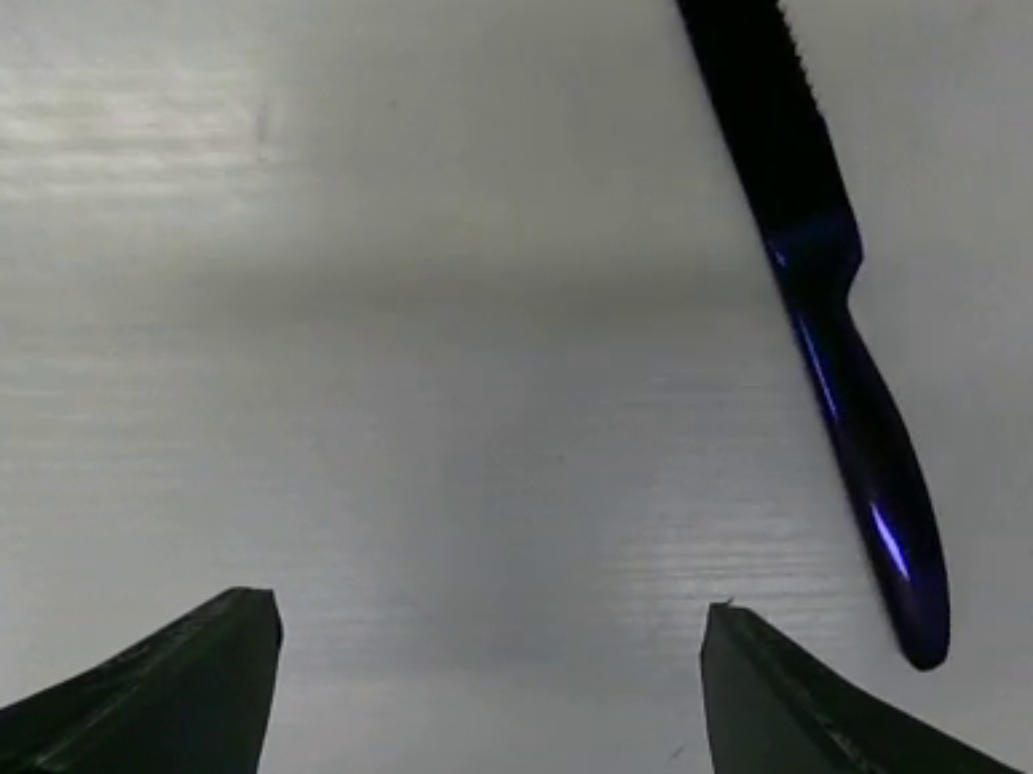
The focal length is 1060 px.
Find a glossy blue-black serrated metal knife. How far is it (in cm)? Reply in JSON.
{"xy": [734, 25], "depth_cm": 19.9}
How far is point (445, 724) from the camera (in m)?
0.242
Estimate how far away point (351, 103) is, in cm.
19.5
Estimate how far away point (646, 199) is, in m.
0.209
